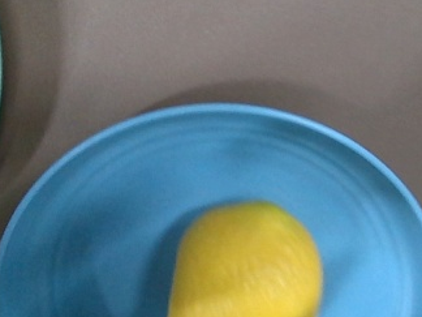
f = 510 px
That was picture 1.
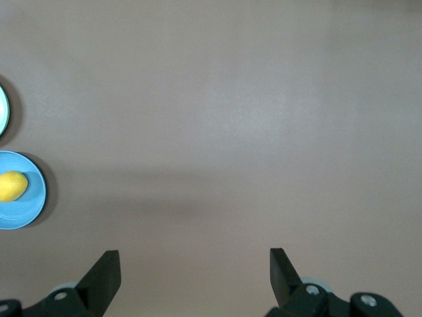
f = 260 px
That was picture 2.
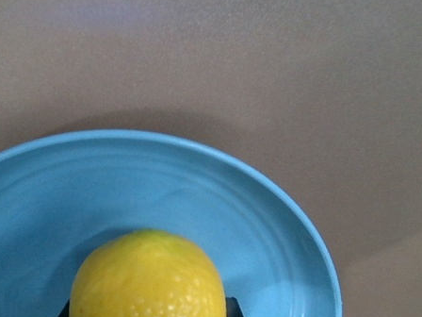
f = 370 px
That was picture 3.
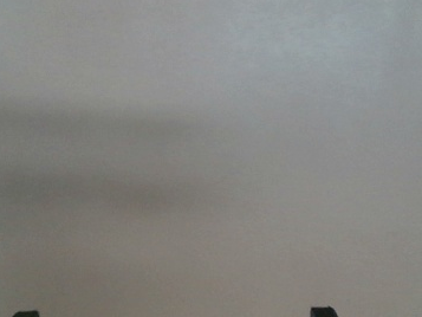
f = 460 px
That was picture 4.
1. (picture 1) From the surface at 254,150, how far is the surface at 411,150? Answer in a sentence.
A string stretched from the surface at 254,150 to the surface at 411,150 would measure 6.9 cm.
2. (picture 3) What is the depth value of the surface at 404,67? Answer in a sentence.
The distance from the camera to the surface at 404,67 is 15.9 cm.
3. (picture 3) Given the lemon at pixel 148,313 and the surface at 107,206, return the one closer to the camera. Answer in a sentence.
Between the surface at 107,206 and the lemon at pixel 148,313, the nearer to the camera turns out to be the lemon at pixel 148,313.
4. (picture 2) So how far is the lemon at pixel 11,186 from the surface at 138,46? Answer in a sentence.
Going straight from the lemon at pixel 11,186 to the surface at 138,46 covers 45.3 cm.
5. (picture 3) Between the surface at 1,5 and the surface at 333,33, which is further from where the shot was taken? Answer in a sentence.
Checking the surface at 333,33 against the surface at 1,5, the farther from the camera turns out to be the surface at 333,33.
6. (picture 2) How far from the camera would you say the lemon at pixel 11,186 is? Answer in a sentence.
The lemon at pixel 11,186 appears at a camera distance of 60.1 cm.
